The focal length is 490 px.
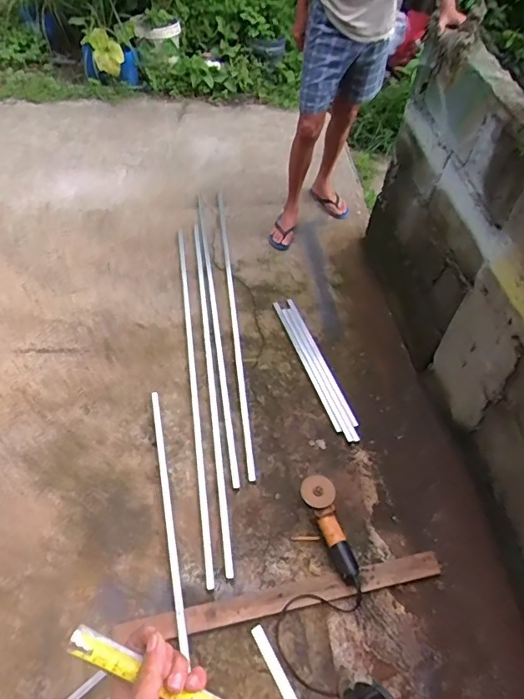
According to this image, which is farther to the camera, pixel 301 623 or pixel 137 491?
pixel 137 491

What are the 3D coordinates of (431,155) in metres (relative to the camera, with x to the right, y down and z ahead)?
(0.554, -0.634, 1.612)

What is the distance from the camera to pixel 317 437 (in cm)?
162.1

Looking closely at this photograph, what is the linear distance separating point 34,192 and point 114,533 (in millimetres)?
1655

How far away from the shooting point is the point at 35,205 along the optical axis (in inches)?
89.07

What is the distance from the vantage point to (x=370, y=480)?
60.12 inches

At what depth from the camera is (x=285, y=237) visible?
2125mm

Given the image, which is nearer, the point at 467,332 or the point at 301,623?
the point at 301,623

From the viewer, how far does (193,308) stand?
1916 millimetres

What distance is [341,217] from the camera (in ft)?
7.407

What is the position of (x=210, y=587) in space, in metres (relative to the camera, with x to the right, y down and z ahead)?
(-0.138, 0.639, 1.324)

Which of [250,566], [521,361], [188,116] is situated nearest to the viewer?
[521,361]

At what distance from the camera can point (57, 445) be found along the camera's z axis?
5.165 ft

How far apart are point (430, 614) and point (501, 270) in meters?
0.916

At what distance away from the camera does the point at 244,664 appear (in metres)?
1.230

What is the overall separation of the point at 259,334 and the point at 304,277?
37.4cm

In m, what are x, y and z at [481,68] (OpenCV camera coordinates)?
(0.588, -0.751, 1.321)

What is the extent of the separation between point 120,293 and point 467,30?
143.8 cm

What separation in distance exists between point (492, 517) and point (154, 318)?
4.267 ft

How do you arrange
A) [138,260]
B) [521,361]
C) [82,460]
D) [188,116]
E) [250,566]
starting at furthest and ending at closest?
[188,116] → [138,260] → [82,460] → [250,566] → [521,361]

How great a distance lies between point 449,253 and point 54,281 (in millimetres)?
1490

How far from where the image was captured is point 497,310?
1298mm

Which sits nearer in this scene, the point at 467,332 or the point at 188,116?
the point at 467,332
